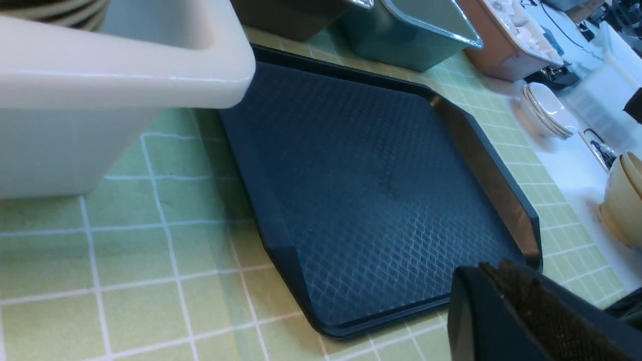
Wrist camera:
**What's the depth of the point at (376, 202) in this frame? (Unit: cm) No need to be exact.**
46

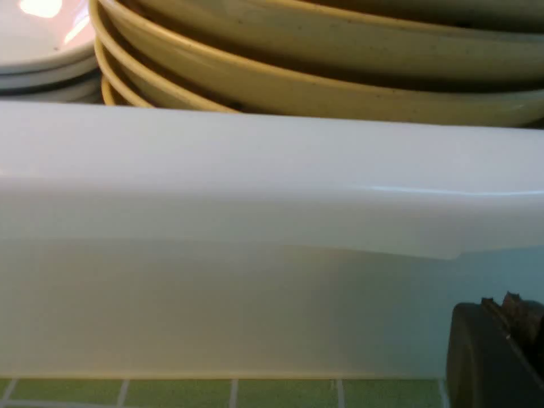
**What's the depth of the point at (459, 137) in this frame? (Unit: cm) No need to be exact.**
14

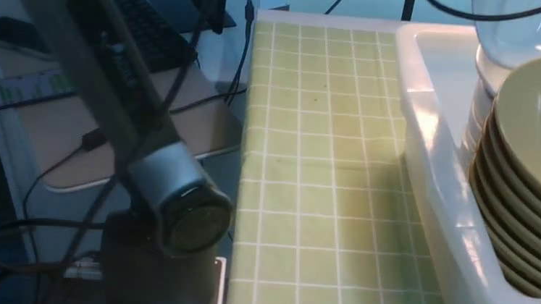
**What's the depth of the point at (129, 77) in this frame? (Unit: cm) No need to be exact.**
44

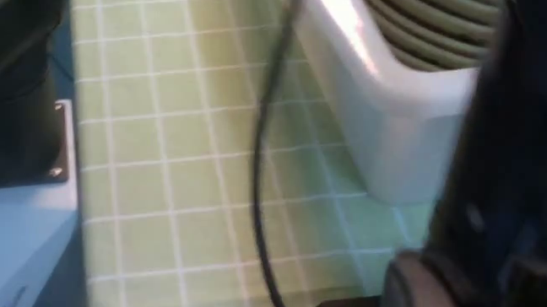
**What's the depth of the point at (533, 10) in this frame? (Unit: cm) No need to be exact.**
28

